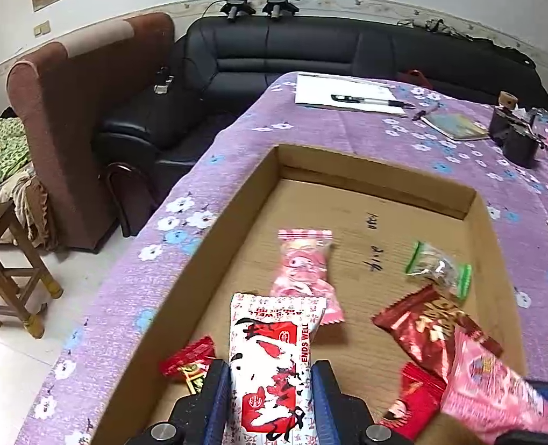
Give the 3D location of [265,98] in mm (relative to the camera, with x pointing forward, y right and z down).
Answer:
(552, -13, -220)

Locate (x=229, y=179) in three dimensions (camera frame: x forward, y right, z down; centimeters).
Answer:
(32.1, -4.3, -4.2)

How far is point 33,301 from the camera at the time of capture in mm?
1128

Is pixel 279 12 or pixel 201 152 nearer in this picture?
pixel 201 152

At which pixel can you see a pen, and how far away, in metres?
[374,101], 0.546 metres

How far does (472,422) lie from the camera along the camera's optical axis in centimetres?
8.5

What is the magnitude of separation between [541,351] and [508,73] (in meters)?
1.62

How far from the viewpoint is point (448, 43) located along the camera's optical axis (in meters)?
1.24

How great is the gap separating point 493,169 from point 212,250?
1.328ft

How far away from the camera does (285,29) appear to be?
1.33 m

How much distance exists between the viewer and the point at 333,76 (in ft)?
2.09

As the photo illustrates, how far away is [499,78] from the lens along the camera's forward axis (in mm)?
1216

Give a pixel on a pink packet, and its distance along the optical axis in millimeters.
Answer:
[306, 262], 211 millimeters

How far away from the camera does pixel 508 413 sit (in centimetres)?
8.1

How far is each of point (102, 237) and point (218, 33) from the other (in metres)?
1.11

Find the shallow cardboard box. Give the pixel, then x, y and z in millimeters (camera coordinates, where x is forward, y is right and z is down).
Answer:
(483, 219), at (250, 184, -11)

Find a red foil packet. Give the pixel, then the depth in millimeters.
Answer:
(432, 329), 172 millimeters

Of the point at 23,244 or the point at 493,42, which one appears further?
the point at 493,42

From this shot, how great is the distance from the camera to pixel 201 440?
6.8 centimetres

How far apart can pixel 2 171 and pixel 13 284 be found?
0.57m

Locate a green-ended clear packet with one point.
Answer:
(439, 262)

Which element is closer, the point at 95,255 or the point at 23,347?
the point at 23,347
